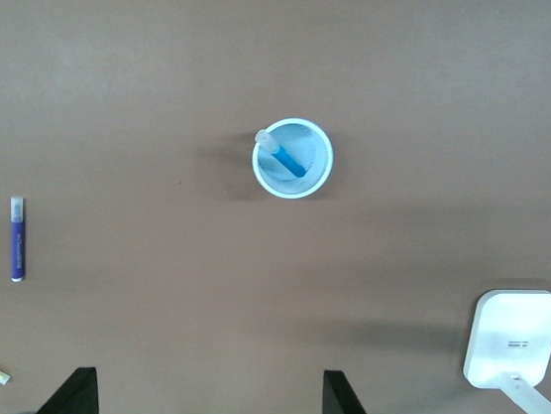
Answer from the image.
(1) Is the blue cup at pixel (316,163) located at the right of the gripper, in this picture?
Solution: yes
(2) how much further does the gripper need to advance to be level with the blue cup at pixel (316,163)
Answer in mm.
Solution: 362
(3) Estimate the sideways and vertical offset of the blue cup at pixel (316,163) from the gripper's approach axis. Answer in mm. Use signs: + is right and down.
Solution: 117, -120
